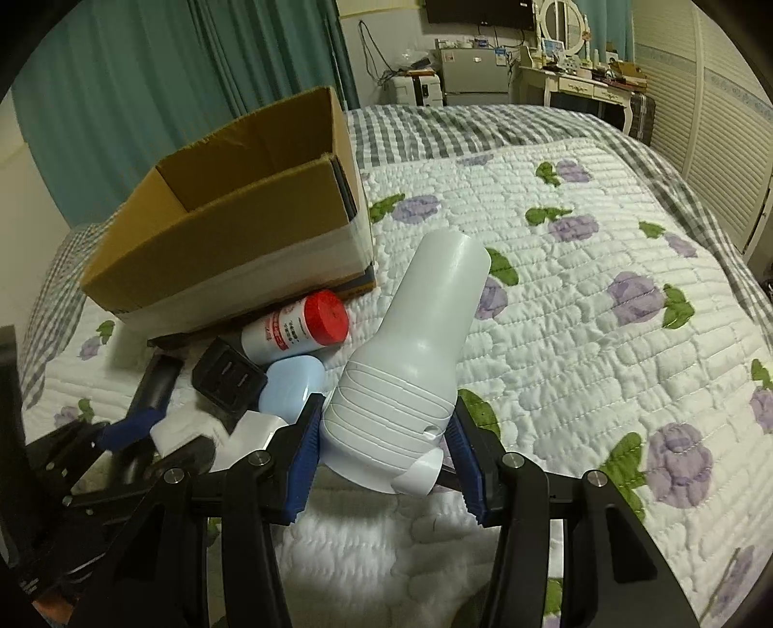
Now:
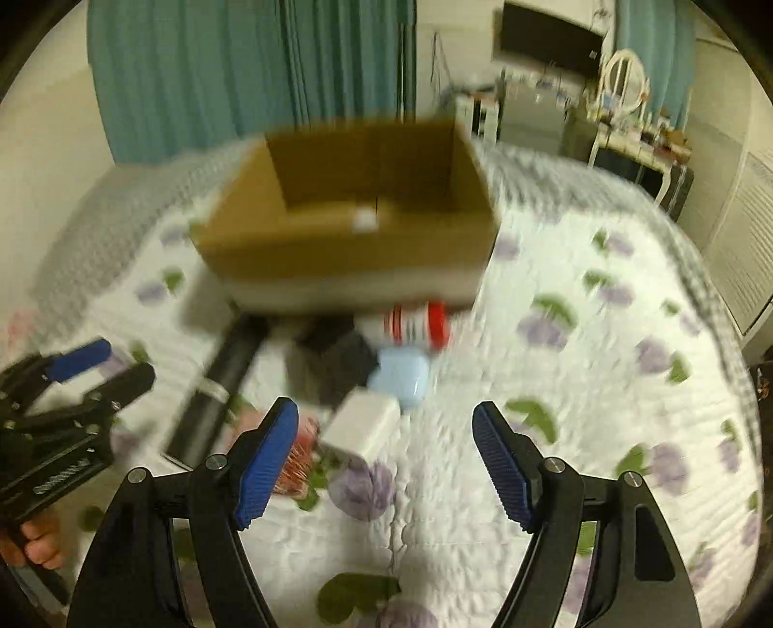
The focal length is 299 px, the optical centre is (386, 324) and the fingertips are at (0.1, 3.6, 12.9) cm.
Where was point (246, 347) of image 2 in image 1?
[160, 382]
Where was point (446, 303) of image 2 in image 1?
[333, 286]
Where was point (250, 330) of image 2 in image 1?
[162, 363]
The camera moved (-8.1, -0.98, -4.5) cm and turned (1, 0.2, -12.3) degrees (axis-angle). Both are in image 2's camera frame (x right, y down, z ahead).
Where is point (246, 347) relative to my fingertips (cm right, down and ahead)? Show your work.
In image 1: (160, 382)
Lens distortion: too large to triangulate
Depth ~ 24.5 cm
Right of the camera ~ -12.5 cm
Down from the camera ~ 2.0 cm
From the fingertips = (right, down, depth) - fingertips = (-12.5, 2.0, 24.5) - (0.1, 3.6, 12.9) = (-12.6, -1.6, 11.6) cm
Is that point where the fingertips would close? no
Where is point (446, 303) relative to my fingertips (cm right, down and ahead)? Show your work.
In image 1: (333, 286)
Lens distortion: small
With the camera's turn undone = (333, 286) rotated by (-1, -0.2, 12.3) degrees = (341, 281)
Shift in x = 341 - 446 = -105 px
Pixels from centre = 341 - 386 = -45 px
Depth = (focal length * move right - pixels from centre * move ahead) / shift = (299 * (-8.1) - (-45) * (-4.5)) / (-105) = (-2421.9 - 202.5) / (-105) = -2624.4 / (-105) = 25.0 cm
Right of the camera = (x - centre x) * depth / focal length = (446 - 386) * 25.0 / 299 = 5.0 cm
Down from the camera = (y - centre y) * depth / focal length = (303 - 324) * 25.0 / 299 = -1.8 cm
From the fingertips = (right, down, depth) - fingertips = (5.0, -1.8, 25.0) - (0.1, 3.6, 12.9) = (4.9, -5.4, 12.1) cm
Is that point where the fingertips would close? no
